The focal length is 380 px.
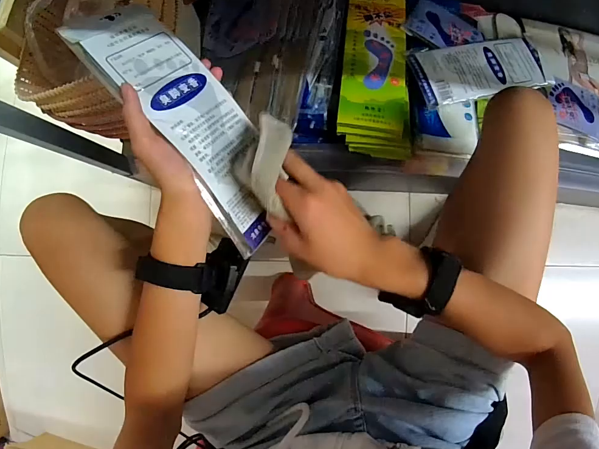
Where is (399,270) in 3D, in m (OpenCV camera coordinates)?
(0.083, 0.036, 0.299)

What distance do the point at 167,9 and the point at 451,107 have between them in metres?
0.433

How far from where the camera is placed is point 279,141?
315 millimetres

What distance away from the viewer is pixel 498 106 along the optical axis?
14.21 inches

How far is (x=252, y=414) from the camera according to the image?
34.9 cm

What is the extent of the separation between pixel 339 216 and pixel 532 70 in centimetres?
51.0

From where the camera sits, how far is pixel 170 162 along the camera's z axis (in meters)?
0.285

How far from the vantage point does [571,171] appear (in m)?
0.541

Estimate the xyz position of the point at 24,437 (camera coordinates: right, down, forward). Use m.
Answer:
(-0.882, 0.661, 0.807)

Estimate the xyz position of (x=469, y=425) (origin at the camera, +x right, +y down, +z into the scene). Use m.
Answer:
(0.180, 0.205, 0.320)

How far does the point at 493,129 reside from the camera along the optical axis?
0.369 meters

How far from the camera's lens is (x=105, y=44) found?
0.274 metres

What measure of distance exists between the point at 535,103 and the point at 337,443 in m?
0.395

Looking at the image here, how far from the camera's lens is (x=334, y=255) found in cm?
29.4

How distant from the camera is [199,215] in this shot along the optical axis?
1.018ft
